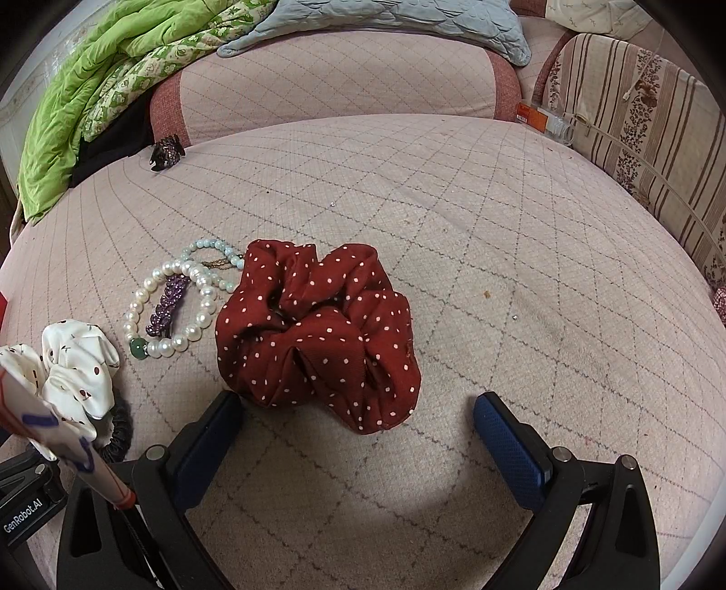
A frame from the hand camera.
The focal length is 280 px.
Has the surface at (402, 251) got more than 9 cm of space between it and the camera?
yes

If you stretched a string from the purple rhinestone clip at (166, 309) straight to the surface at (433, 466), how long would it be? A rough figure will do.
Looks like 16 cm.

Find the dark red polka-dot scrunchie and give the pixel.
(317, 331)

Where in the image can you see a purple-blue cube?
There isn't a purple-blue cube in this view.

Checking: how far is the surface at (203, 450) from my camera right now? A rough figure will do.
Estimated at 7 cm.

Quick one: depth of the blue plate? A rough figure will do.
There isn't a blue plate in this view.

